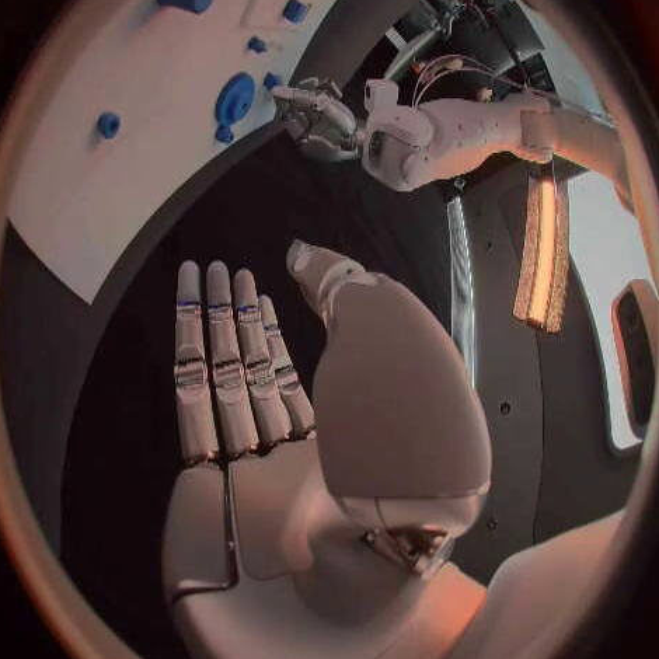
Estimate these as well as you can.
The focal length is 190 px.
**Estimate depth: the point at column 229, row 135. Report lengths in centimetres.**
Around 17.8 centimetres.

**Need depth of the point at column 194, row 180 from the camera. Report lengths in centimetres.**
Approximately 21.3 centimetres.

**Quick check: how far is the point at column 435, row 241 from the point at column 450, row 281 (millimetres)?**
Estimated: 531 millimetres.

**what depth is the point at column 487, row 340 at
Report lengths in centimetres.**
Its depth is about 139.4 centimetres.

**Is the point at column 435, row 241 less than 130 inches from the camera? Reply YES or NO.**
YES

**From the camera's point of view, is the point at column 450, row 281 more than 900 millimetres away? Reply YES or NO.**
YES

